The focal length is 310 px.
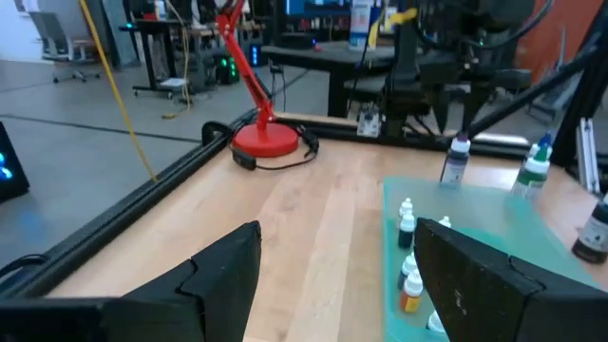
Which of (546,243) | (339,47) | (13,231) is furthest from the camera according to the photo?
(13,231)

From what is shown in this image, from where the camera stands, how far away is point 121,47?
216.23 inches

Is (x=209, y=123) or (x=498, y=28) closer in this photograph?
(x=498, y=28)

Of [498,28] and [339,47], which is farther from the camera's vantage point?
[339,47]

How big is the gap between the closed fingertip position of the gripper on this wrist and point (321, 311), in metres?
0.232

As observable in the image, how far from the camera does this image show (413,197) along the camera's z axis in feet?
1.448

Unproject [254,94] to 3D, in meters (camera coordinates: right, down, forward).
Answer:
(-0.115, -0.175, 0.677)

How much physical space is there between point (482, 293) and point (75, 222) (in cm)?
218.4

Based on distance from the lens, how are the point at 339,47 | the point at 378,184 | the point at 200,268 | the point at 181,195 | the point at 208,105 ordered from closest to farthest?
the point at 200,268 → the point at 181,195 → the point at 378,184 → the point at 339,47 → the point at 208,105

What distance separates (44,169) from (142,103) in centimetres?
187.9

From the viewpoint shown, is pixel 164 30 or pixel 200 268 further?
pixel 164 30

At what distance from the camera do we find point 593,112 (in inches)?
23.48

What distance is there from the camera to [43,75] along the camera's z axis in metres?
4.928

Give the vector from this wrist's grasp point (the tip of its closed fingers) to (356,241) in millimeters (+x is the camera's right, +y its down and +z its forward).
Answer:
(57, 71, 300)

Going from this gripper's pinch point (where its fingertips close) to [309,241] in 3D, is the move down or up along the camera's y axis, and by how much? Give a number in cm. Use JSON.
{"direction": "down", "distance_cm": 7.0}

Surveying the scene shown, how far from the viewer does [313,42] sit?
3.975 ft

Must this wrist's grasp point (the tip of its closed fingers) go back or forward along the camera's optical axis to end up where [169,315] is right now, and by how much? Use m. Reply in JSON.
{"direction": "back", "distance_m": 0.060}

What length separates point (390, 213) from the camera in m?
0.455

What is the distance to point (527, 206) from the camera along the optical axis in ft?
1.260

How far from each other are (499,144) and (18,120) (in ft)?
14.404

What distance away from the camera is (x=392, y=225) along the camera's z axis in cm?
44.6

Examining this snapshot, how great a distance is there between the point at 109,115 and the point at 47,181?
158.7 cm

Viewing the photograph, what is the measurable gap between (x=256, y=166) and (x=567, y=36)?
376.1cm

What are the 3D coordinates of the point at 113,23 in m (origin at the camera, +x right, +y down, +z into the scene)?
(-3.255, -2.541, 5.129)

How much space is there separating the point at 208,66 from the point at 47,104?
213.8 centimetres

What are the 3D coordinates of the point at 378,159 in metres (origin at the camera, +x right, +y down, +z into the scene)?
(0.152, -0.031, 0.650)

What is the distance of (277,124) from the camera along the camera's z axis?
748 mm
